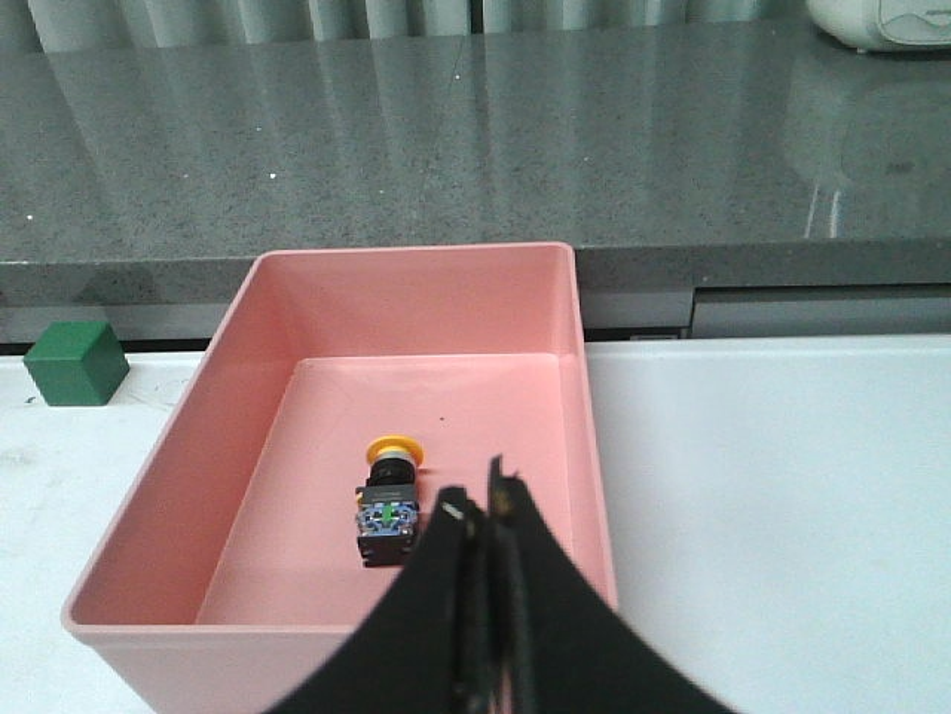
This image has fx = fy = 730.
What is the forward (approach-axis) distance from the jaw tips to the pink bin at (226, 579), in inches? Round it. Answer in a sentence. The forward offset of the pink bin at (226, 579) from the gripper's fingertips along the gripper's pointing direction is 10 inches.
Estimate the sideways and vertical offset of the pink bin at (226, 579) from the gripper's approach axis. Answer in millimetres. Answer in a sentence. Aligning the claw with the pink bin at (226, 579) in the end effector's frame takes 150 millimetres left and 217 millimetres down.
